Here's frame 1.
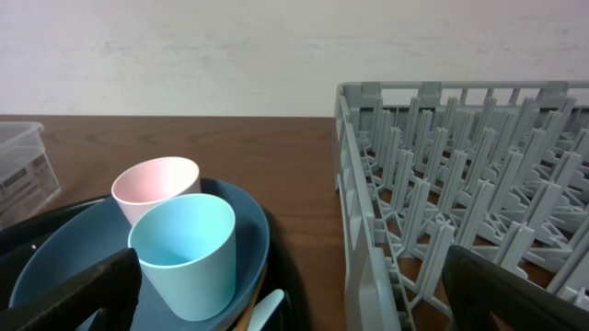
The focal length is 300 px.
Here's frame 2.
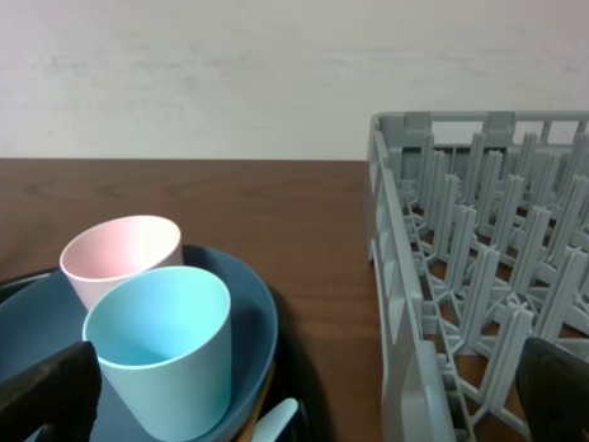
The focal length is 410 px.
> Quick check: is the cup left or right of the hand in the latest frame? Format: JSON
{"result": "left"}
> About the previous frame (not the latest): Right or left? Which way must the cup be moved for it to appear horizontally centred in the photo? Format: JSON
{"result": "right"}
